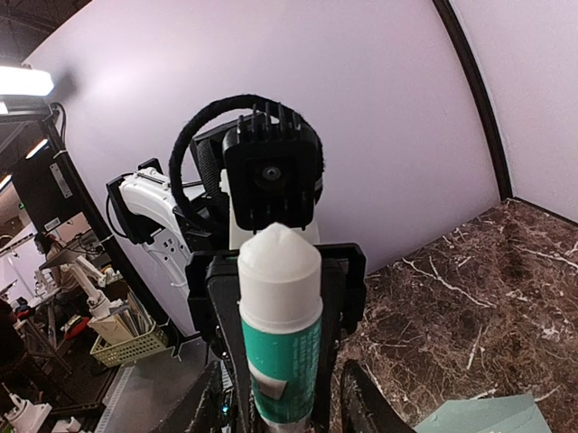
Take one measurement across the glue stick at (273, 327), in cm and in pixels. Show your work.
Physical size ≈ 2.1 cm
Edge pixels: (243, 328), (320, 327)
Size in pixels = √((320 − 243)² + (328 − 327)²) = 77 px
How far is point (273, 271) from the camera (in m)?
0.070
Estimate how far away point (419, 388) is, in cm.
37.7
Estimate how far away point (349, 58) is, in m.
0.614
